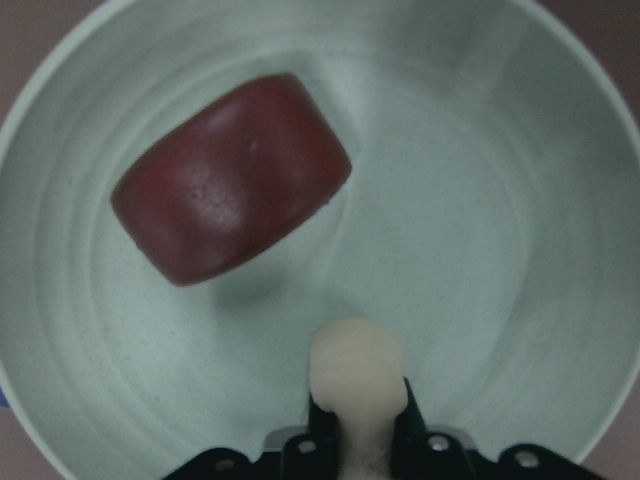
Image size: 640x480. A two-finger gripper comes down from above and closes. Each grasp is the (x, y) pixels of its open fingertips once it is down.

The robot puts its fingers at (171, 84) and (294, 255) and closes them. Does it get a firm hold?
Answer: Yes

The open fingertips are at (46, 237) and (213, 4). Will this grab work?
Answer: No

